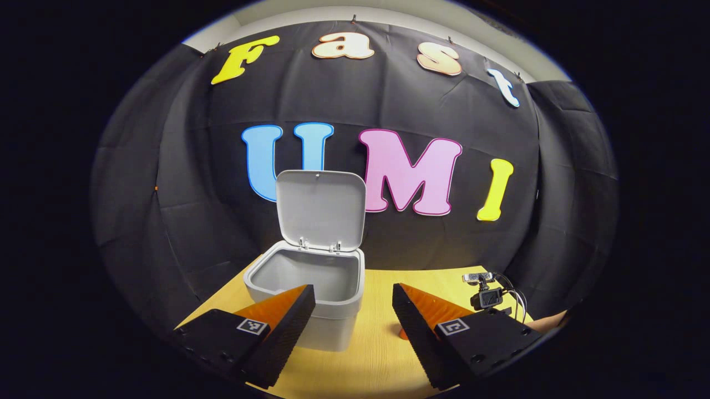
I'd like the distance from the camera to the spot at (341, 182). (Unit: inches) Estimated at 13.5 in.
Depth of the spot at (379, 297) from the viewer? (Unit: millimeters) 563 mm from the camera.
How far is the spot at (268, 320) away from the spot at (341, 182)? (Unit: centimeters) Roughly 29.9 cm.
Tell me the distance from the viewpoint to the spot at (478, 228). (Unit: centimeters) Around 62.8 cm.
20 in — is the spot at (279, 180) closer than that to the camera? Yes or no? yes
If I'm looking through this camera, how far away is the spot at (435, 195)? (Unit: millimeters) Looks like 584 mm.
